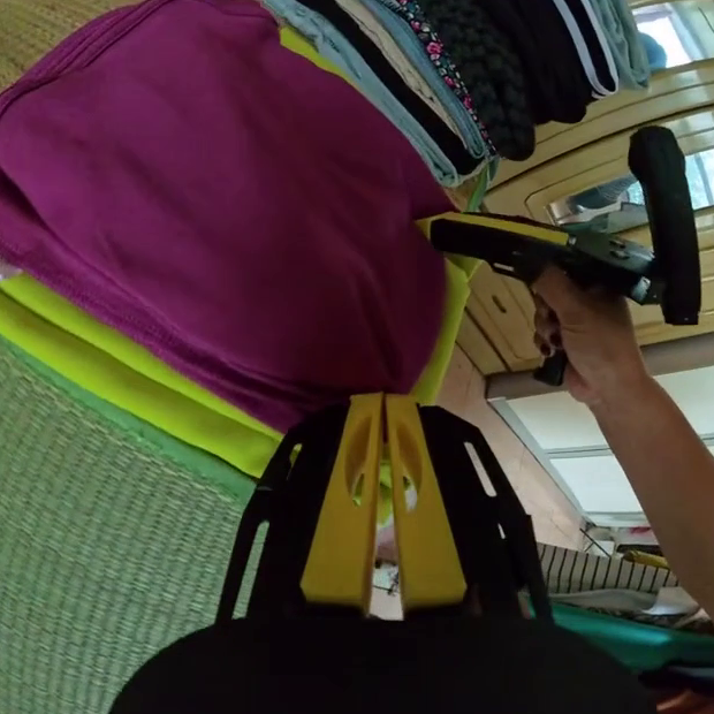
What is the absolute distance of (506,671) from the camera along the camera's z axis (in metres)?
0.033

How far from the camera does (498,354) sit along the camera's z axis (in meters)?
1.408

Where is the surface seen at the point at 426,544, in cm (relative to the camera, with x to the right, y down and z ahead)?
(1.6, 4.2, 6.5)

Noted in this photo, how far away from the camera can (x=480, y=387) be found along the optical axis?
5.121 feet

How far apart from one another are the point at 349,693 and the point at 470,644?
0.023 metres

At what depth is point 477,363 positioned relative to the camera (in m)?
1.535

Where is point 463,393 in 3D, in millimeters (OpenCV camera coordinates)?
(511, 166, 1493)

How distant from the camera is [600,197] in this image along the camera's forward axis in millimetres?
643

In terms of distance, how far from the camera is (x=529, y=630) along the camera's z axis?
0.127 feet

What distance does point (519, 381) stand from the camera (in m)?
1.425

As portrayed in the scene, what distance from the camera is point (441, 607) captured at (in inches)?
2.05

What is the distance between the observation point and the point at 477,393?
1.550 metres

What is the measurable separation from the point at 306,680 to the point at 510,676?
0.035m

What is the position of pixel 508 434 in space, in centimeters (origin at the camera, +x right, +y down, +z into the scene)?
(87.2, 42.9, 169.3)

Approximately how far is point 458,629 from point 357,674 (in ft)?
0.065
